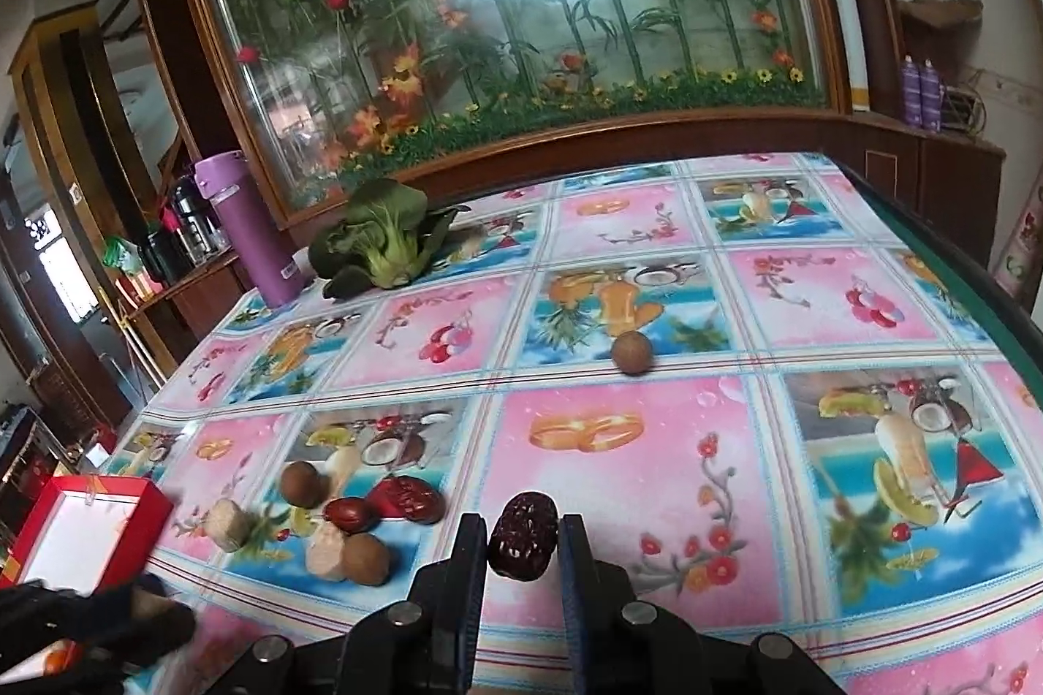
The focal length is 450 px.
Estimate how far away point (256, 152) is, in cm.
112.5
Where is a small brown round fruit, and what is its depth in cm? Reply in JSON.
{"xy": [629, 349], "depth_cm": 21.7}
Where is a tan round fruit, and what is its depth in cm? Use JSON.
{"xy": [300, 484], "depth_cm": 21.4}
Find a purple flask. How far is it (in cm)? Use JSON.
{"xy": [224, 177], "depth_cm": 39.3}
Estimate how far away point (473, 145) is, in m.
1.130
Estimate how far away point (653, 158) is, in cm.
103.1
